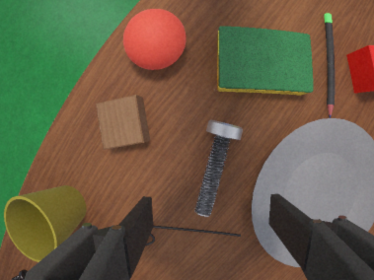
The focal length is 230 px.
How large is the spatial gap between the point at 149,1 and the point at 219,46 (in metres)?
0.119

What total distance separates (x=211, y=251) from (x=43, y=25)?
1.583 metres

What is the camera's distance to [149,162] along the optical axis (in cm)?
27.6

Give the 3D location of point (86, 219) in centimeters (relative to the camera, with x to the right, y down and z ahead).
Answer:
(-13.9, 10.8, 28.9)

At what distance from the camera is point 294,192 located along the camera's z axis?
263 millimetres

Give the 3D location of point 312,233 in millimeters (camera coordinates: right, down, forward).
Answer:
(57, 43, 90)

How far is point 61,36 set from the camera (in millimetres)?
1187

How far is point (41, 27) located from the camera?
46.92 inches

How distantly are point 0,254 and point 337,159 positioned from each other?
58.8 centimetres

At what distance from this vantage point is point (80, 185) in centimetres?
28.6

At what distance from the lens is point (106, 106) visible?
0.241 m

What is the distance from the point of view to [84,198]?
0.287 meters

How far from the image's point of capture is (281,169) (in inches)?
10.04

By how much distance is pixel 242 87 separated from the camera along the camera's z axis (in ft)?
0.754

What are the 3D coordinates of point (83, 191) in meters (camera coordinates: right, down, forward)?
(-0.138, 0.068, 0.286)
